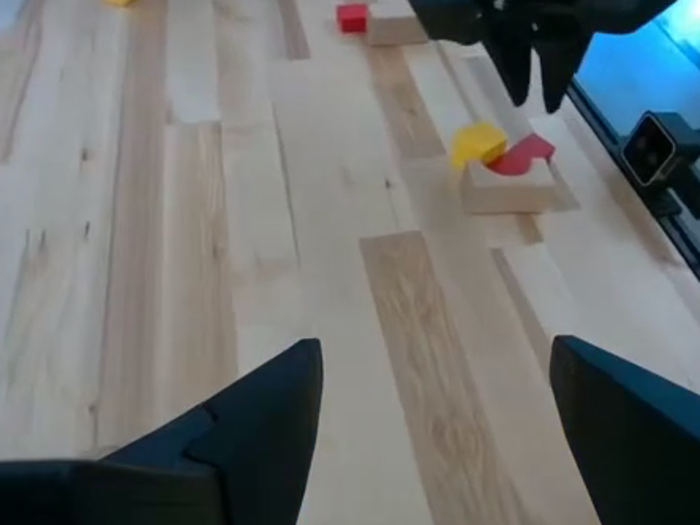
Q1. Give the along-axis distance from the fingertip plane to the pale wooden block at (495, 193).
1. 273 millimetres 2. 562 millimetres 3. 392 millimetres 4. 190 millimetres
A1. 1

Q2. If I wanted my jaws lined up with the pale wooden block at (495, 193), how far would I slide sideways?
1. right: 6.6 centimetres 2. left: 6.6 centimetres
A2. 1

